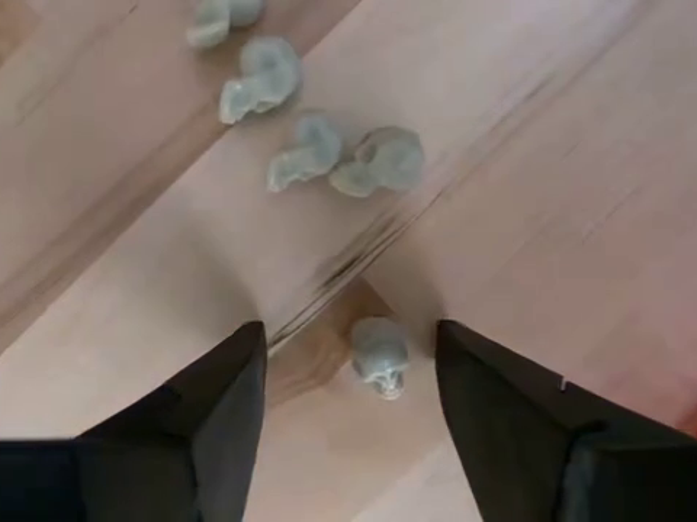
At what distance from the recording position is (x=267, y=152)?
0.100 m

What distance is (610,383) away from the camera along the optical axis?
0.373 feet

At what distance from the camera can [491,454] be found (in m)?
0.081

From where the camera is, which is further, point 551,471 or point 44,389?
point 44,389

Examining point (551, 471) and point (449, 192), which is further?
point (449, 192)

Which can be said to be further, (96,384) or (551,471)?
(96,384)

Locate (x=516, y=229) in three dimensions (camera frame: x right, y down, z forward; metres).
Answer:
(0.037, -0.007, 0.107)

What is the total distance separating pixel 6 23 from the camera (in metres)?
0.091

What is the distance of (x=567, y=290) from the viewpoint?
110mm

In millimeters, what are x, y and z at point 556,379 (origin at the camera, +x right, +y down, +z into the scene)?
(33, 19, 78)

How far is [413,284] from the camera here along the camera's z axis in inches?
4.19

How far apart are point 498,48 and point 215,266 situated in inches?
3.00

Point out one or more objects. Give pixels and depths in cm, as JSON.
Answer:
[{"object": "tabletop", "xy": [12, 218], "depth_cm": 9.7}, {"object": "trinkets", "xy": [379, 355], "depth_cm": 10.3}]

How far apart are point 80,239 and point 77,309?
1.6 centimetres

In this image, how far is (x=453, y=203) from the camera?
0.105 metres

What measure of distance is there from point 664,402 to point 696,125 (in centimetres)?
6.3

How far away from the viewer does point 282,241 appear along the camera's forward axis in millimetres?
103
